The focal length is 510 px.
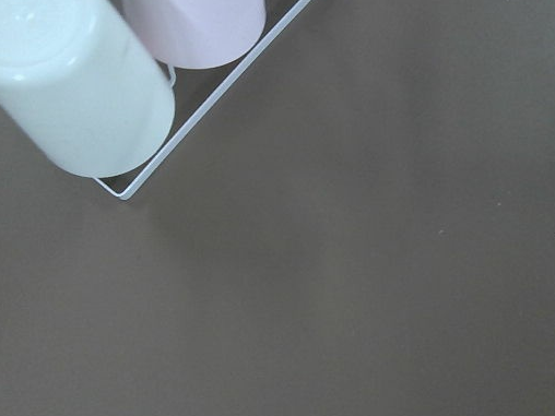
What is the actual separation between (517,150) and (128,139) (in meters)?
0.266

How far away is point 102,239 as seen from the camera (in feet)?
1.100

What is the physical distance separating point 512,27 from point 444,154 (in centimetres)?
11.1

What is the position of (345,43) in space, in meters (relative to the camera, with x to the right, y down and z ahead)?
(0.049, -0.118, 0.363)

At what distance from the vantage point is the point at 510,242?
1.137 ft

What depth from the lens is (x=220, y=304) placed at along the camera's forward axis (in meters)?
0.332

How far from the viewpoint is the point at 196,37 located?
247 millimetres

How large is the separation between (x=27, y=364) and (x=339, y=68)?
0.285 meters

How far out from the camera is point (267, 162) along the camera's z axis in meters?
0.348

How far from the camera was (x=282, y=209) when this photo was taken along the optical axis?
343mm

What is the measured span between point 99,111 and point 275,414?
216 mm

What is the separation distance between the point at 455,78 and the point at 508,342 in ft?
0.607

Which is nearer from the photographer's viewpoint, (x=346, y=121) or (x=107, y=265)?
(x=107, y=265)

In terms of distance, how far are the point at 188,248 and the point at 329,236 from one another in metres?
0.094

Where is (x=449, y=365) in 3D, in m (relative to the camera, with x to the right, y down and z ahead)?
(0.112, 0.102, 0.333)

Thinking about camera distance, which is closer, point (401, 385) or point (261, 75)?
point (401, 385)

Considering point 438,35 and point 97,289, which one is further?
point 438,35

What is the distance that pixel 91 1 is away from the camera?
0.633 ft

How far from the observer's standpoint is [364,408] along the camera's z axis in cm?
32.7

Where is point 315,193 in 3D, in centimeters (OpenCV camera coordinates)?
(2.6, -1.0, 34.6)

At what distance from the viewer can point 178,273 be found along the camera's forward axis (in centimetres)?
33.4
